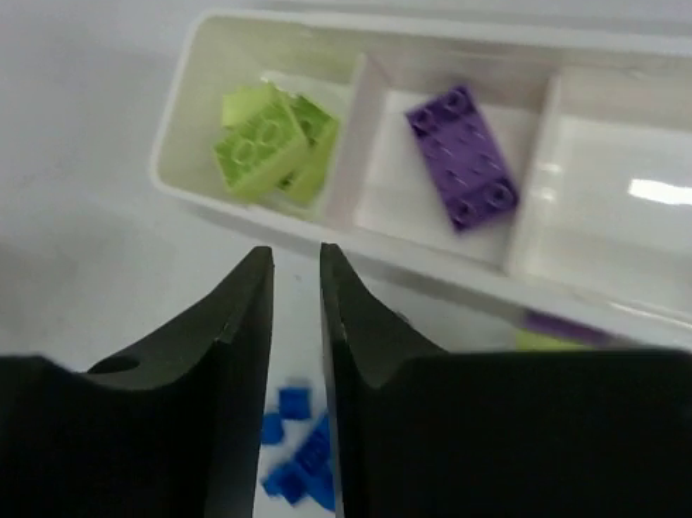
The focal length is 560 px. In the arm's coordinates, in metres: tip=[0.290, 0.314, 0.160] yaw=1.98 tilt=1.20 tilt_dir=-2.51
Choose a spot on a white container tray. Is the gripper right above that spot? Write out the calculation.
White container tray: at (630, 133)
Going straight down, the gripper lands at: (446, 292)
Offset right in the picture ≈ 0.086 m
Offset up in the picture ≈ 0.062 m
Picture right, in the arm's axes = (cos(yaw), sin(yaw)) = (cos(1.98), sin(1.98)) = (-0.398, 0.917)
Picture up, in the arm's axes = (-sin(yaw), cos(yaw)) = (-0.917, -0.398)
Move = offset right × picture right + offset up × picture up = 0.086 × (-0.398, 0.917) + 0.062 × (-0.917, -0.398) = (-0.091, 0.054) m
New position = tip + move = (0.290, 0.314) + (-0.091, 0.054) = (0.199, 0.368) m
Length of the move = √((-0.091)² + 0.054²) = 0.106 m
Lined up (within 0.02 m)? 0.106 ≥ 0.02, so no
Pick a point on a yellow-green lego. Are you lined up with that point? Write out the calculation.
Yellow-green lego: at (264, 149)
Going straight down, the gripper lands at: (446, 292)
Offset right in the picture ≈ -0.071 m
Offset up in the picture ≈ 0.069 m
Picture right, in the arm's axes = (cos(yaw), sin(yaw)) = (cos(1.98), sin(1.98)) = (-0.398, 0.917)
Picture up, in the arm's axes = (-sin(yaw), cos(yaw)) = (-0.917, -0.398)
Move = offset right × picture right + offset up × picture up = -0.071 × (-0.398, 0.917) + 0.069 × (-0.917, -0.398) = (-0.035, -0.093) m
New position = tip + move = (0.290, 0.314) + (-0.035, -0.093) = (0.255, 0.221) m
Length of the move = √((-0.035)² + (-0.093)²) = 0.099 m
Lined up (within 0.02 m)? 0.099 ≥ 0.02, so no
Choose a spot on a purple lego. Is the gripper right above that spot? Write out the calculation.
Purple lego: at (464, 161)
Going straight down, the gripper lands at: (446, 292)
Offset right in the picture ≈ 0.020 m
Offset up in the picture ≈ 0.053 m
Picture right, in the arm's axes = (cos(yaw), sin(yaw)) = (cos(1.98), sin(1.98)) = (-0.398, 0.917)
Picture up, in the arm's axes = (-sin(yaw), cos(yaw)) = (-0.917, -0.398)
Move = offset right × picture right + offset up × picture up = 0.020 × (-0.398, 0.917) + 0.053 × (-0.917, -0.398) = (-0.057, -0.003) m
New position = tip + move = (0.290, 0.314) + (-0.057, -0.003) = (0.233, 0.311) m
Length of the move = √((-0.057)² + (-0.003)²) = 0.057 m
Lined up (within 0.02 m)? 0.057 ≥ 0.02, so no
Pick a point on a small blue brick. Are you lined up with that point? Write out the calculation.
Small blue brick: at (292, 399)
Going straight down, the gripper lands at: (446, 292)
Offset right in the picture ≈ -0.083 m
Offset up in the picture ≈ -0.050 m
Picture right, in the arm's axes = (cos(yaw), sin(yaw)) = (cos(1.98), sin(1.98)) = (-0.398, 0.917)
Picture up, in the arm's axes = (-sin(yaw), cos(yaw)) = (-0.917, -0.398)
Move = offset right × picture right + offset up × picture up = -0.083 × (-0.398, 0.917) + (-0.050) × (-0.917, -0.398) = (0.079, -0.056) m
New position = tip + move = (0.290, 0.314) + (0.079, -0.056) = (0.369, 0.258) m
Length of the move = √(0.079² + (-0.056)²) = 0.097 m
Lined up (within 0.02 m)? 0.097 ≥ 0.02, so no
